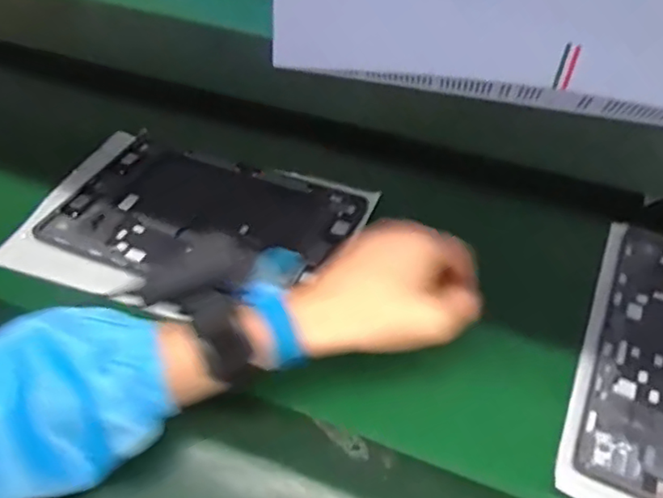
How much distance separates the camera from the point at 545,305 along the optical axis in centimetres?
50.0

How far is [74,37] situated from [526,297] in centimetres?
81.0

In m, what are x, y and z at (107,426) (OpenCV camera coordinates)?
(-0.127, 0.101, 0.350)

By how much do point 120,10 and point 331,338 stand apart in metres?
0.733

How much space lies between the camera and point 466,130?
718 mm

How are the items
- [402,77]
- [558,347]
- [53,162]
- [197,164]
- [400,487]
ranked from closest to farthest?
[400,487] → [558,347] → [402,77] → [197,164] → [53,162]

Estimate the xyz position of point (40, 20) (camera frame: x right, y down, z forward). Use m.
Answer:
(-0.448, -0.352, 0.951)

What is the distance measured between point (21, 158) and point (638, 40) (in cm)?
61.9

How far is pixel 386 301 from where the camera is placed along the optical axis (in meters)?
0.399

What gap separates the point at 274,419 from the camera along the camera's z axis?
406mm

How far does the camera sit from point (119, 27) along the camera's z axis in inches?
36.68

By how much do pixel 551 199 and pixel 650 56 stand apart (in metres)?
0.155

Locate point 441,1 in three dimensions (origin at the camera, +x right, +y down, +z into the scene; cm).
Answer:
(8.7, -19.6, 48.6)

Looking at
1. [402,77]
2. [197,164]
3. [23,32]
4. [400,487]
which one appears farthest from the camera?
[23,32]

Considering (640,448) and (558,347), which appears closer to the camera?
(640,448)

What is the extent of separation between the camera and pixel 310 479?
38.4 cm

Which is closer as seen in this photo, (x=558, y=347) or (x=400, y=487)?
(x=400, y=487)

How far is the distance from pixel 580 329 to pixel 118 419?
0.342 m

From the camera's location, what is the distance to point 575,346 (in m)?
0.468

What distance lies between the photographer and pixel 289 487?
38.0cm

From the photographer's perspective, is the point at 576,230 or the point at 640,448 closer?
the point at 640,448

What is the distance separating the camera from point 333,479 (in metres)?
0.385

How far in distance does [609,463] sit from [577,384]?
6.0 centimetres
